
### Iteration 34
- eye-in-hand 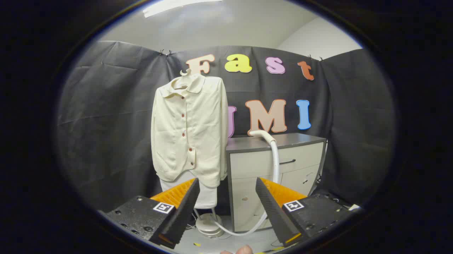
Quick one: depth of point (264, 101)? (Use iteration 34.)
88.4 cm

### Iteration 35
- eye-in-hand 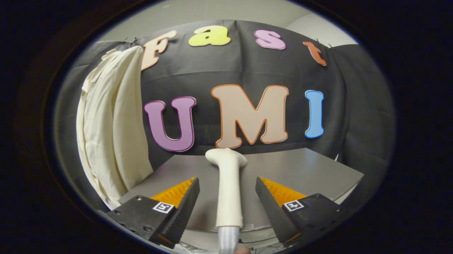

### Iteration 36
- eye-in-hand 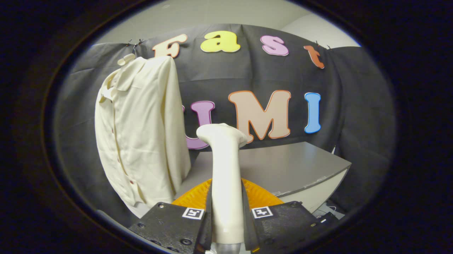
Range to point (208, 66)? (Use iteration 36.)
52.3 cm
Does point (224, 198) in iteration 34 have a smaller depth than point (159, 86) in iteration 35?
no

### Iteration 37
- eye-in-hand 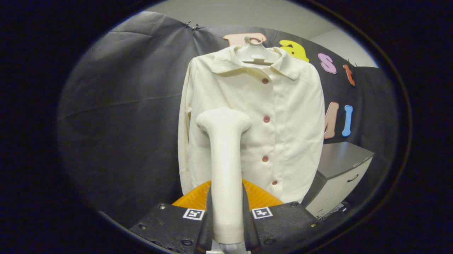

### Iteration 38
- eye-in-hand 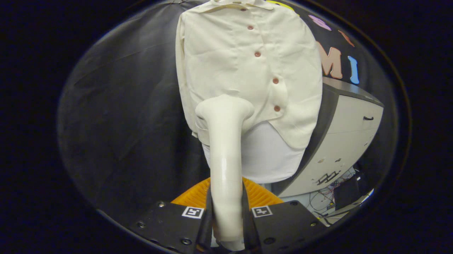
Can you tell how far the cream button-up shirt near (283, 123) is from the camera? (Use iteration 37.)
24.7 cm
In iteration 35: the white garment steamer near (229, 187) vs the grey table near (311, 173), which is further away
the grey table

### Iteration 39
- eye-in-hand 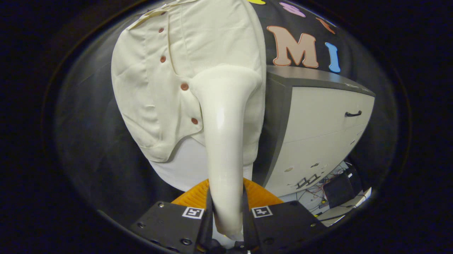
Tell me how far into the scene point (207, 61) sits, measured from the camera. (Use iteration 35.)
44.8 cm
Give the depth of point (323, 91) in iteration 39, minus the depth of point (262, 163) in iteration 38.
-20.1 cm
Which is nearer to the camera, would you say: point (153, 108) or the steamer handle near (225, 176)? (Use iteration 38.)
the steamer handle near (225, 176)
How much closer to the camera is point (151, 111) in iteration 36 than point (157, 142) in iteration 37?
16.0 cm
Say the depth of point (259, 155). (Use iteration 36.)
43.5 cm
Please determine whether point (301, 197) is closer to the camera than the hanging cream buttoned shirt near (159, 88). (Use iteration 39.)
no
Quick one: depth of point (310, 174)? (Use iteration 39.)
43.0 cm
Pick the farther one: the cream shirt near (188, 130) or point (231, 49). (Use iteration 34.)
point (231, 49)
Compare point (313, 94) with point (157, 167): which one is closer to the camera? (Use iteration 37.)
point (313, 94)
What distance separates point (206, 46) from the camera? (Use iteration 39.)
14.3 cm
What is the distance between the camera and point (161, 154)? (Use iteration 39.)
27.7 cm
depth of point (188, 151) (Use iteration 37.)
28.2 cm
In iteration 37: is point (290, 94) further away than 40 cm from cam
no
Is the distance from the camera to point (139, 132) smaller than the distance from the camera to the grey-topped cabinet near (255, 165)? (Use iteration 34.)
no
